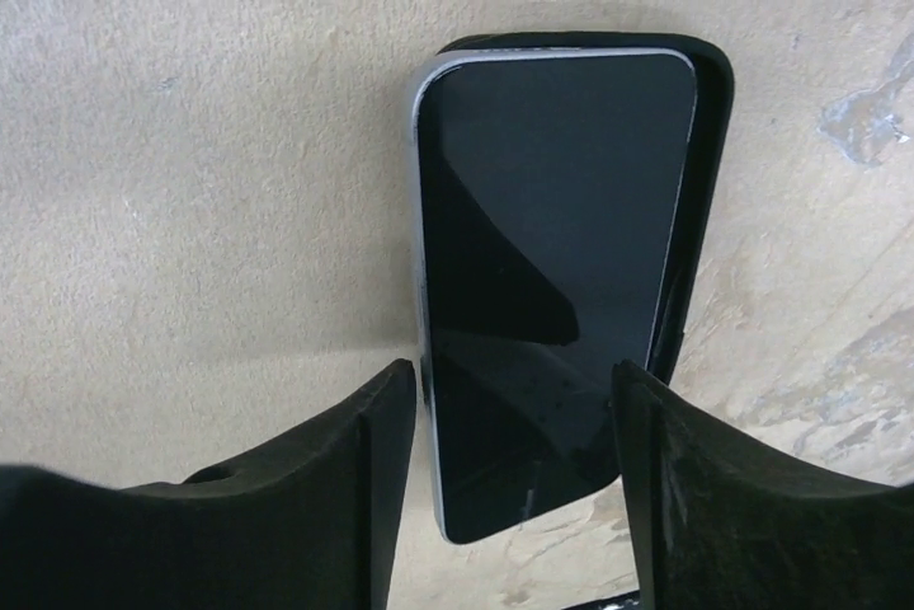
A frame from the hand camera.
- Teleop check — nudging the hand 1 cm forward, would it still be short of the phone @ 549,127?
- yep
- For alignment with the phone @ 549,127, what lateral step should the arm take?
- 0.8 cm right
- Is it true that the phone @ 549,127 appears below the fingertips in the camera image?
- nope
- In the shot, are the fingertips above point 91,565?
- yep
